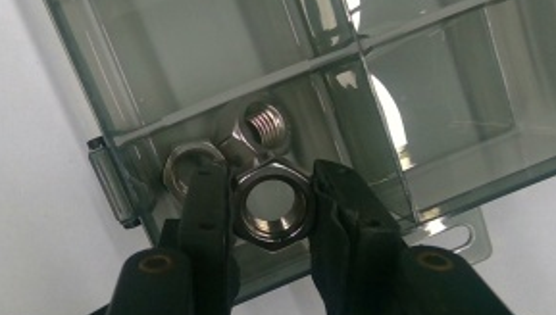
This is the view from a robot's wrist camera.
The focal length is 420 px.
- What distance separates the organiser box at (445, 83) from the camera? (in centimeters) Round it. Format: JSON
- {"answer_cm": 15}
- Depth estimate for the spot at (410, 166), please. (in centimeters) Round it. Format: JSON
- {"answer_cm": 15}
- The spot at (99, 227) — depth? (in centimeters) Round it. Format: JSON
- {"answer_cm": 14}
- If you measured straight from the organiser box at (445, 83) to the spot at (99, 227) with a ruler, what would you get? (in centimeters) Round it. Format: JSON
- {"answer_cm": 13}
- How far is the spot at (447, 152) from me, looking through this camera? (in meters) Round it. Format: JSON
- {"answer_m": 0.16}
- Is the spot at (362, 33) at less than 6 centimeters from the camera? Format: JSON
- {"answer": false}
